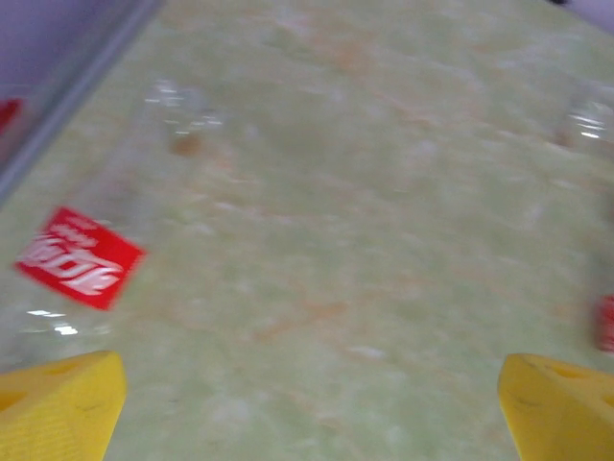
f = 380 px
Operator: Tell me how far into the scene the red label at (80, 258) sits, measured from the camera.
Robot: Seen from the camera, the red label at (80, 258) lies at a depth of 22 centimeters.
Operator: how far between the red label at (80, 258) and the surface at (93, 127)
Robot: In the real scene, the red label at (80, 258) and the surface at (93, 127) are separated by 14 centimeters, point to point.
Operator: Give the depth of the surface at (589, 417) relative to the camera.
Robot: The surface at (589, 417) is at a depth of 6 centimeters.
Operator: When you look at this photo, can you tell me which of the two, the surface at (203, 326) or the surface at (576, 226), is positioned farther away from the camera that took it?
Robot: Measured from the camera, the farther of the surface at (203, 326) and the surface at (576, 226) is the surface at (576, 226).
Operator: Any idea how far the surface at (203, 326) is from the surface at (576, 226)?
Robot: The real-world distance between the surface at (203, 326) and the surface at (576, 226) is approximately 34 centimeters.
